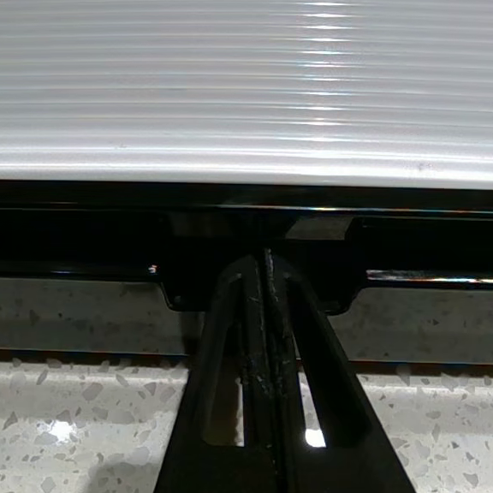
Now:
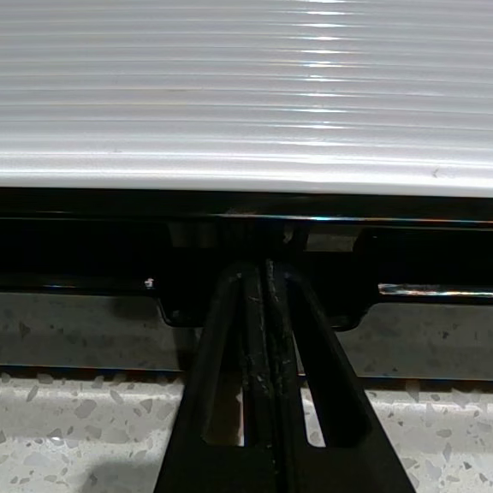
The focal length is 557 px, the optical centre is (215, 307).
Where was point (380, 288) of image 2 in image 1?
[368, 273]
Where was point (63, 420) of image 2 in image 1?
[72, 402]
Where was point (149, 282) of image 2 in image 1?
[153, 269]
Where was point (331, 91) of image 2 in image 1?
[324, 89]
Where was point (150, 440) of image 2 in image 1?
[153, 421]
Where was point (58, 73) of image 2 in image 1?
[67, 73]
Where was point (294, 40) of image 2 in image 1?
[290, 41]
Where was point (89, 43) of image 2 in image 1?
[96, 44]
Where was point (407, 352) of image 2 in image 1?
[397, 336]
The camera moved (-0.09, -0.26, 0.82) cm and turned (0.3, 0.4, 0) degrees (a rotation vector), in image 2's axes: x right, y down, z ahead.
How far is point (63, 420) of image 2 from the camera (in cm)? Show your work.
Same point in image 1: (72, 402)
Lens distortion: small
Without the rotation = (72, 402) rotated by (-0.3, -0.4, 0) degrees = (68, 405)
Shift in y = 405 - 420 = -15 px
Pixels from centre = 405 - 307 = 98 px
Depth = (focal length · move down - pixels from centre · move ahead) / shift = (557 · (-0.26) - 98 · 0.82) / (-15) = (-144.82 - 80.36) / (-15) = -225.18 / (-15) = 15.0 cm
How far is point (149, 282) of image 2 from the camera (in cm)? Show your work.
Same point in image 1: (153, 269)
Lens distortion: small
Without the rotation = (153, 269) rotated by (-0.3, -0.4, 0) degrees = (149, 272)
Shift in y = 272 - 282 = -10 px
Pixels from centre = 272 - 307 = -35 px
Depth = (focal length · move down - pixels from centre · move ahead) / shift = (557 · (-0.26) - (-35) · 0.82) / (-10) = (-144.82 - (-28.7)) / (-10) = -116.12 / (-10) = 11.6 cm
